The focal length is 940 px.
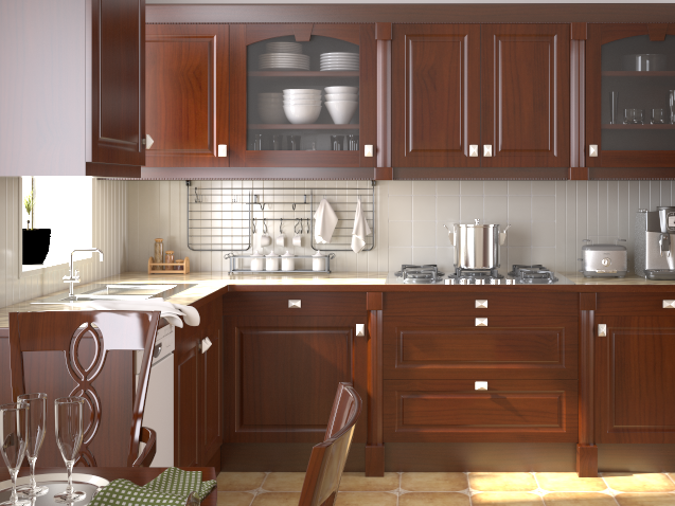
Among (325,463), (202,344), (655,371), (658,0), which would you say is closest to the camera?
(325,463)

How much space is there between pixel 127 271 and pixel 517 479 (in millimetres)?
2097

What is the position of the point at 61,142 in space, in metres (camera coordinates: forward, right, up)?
(2.82, -0.81, 0.33)

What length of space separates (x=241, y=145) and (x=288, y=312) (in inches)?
30.0

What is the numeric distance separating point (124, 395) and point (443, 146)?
6.08 ft

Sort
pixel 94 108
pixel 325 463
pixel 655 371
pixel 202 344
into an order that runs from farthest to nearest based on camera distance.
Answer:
pixel 655 371 → pixel 202 344 → pixel 94 108 → pixel 325 463

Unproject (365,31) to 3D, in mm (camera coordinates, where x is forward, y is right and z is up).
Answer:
(4051, 119, 972)

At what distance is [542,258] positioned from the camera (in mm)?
4512

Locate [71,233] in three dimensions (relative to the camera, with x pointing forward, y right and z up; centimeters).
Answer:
(416, -115, 9)

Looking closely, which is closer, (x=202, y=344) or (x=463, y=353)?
(x=202, y=344)

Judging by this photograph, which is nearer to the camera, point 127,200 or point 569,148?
point 569,148

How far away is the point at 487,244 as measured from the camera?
4.15 m

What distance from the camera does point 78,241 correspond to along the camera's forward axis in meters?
4.16

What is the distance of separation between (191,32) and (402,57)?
0.93m

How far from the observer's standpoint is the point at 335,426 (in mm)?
1346

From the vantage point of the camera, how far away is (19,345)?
2190 mm

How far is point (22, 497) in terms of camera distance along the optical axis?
1474 mm

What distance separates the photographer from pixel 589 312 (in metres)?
3.91

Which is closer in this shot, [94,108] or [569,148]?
[94,108]

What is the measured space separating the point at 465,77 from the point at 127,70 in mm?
1551

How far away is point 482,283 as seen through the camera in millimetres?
3970

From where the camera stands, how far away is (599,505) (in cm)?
360

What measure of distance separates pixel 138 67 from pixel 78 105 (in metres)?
0.51
